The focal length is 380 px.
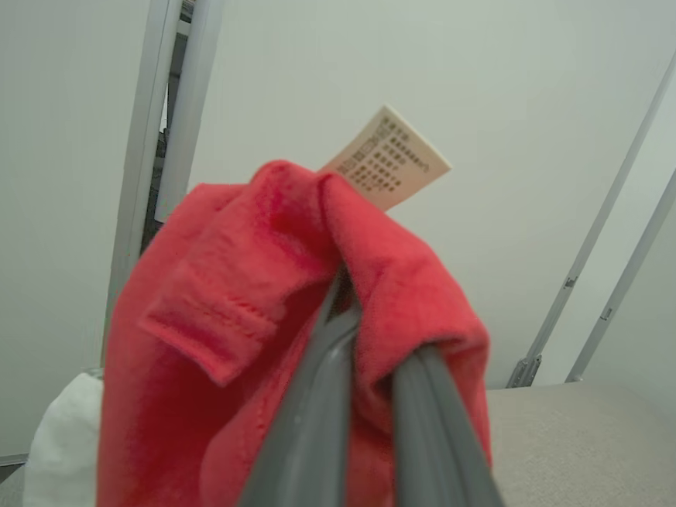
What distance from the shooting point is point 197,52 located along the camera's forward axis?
46.4 cm

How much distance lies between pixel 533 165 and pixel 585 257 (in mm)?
385

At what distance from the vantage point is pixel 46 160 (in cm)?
45.5

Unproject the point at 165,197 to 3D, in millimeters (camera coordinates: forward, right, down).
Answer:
(529, -233, -75)

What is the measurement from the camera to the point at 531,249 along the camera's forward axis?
0.857 m

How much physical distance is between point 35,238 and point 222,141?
256 mm

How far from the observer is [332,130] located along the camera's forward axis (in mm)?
561

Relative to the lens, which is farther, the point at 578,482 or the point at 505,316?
the point at 505,316

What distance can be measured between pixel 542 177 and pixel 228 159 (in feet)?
2.075

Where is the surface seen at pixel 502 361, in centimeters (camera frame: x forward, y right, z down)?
(101.7, 45.9, 30.2)

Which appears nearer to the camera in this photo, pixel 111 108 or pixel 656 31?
pixel 111 108

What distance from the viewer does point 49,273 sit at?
0.509 meters

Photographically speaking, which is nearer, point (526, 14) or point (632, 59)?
point (526, 14)

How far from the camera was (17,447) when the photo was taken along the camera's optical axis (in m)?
0.590

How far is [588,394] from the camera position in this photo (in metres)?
0.699

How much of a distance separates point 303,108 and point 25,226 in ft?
1.225

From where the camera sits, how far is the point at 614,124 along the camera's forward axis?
0.780 meters
